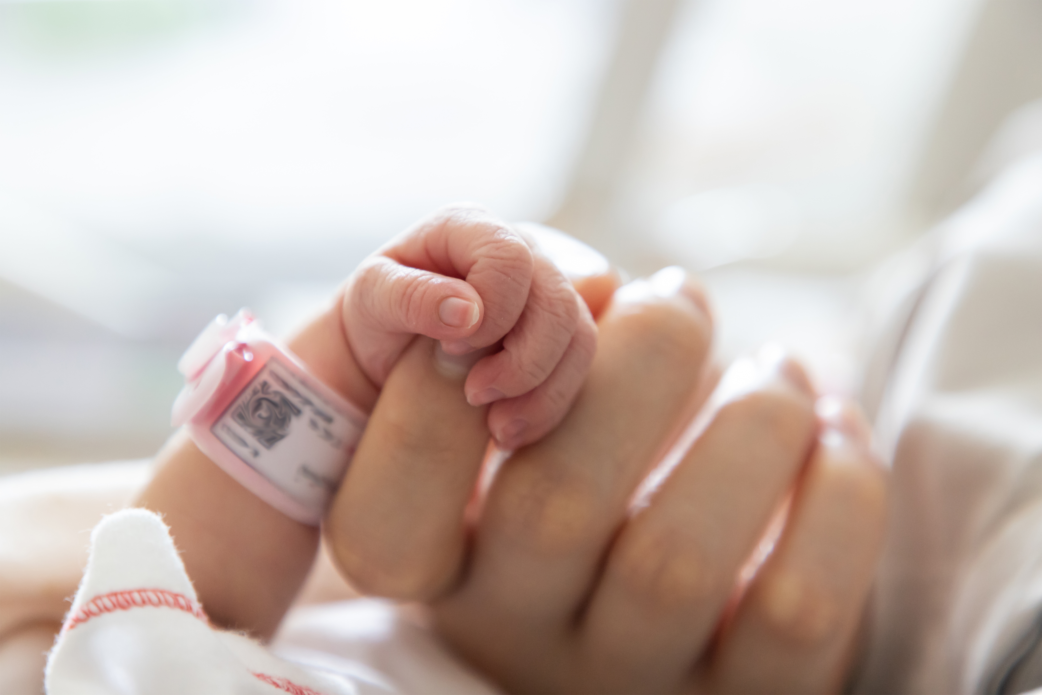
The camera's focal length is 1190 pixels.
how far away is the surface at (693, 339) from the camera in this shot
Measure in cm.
Approx. 17.3 cm
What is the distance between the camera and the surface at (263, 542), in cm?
Approx. 16.3 cm
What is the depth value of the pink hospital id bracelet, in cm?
Approx. 16.0 cm
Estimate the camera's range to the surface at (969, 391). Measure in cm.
Approx. 18.6 cm
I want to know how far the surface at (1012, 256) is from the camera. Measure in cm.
Approx. 19.4 cm
